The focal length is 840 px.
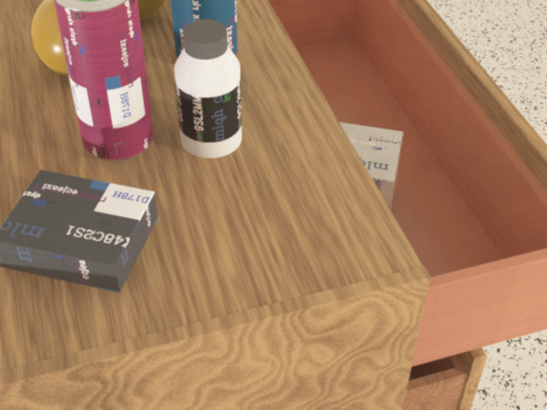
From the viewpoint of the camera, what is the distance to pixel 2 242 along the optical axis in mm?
529

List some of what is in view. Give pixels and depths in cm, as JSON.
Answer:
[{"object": "box", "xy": [77, 230], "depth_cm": 53.7}, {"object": "bottle", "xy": [208, 90], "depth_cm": 58.2}]

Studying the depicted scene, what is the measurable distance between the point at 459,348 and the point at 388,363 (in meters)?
0.081

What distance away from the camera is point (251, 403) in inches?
22.95

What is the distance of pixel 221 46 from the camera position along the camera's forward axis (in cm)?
57.2

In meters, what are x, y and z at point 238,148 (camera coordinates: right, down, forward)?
(-0.027, -0.043, 0.634)

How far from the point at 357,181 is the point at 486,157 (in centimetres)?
16.4

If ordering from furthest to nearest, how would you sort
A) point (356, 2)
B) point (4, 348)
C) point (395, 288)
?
1. point (356, 2)
2. point (395, 288)
3. point (4, 348)

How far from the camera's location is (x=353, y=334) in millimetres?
563

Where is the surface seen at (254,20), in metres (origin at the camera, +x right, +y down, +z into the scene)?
(-0.017, -0.166, 0.757)

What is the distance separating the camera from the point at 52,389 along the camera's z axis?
50.3 cm

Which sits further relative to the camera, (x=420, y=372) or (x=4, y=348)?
(x=420, y=372)

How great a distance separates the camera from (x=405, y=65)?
0.840 meters

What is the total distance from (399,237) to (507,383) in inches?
65.60

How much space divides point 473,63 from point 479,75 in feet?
0.058

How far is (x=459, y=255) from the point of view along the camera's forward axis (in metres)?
0.728

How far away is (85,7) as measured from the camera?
1.732ft

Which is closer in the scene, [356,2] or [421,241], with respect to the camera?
[421,241]
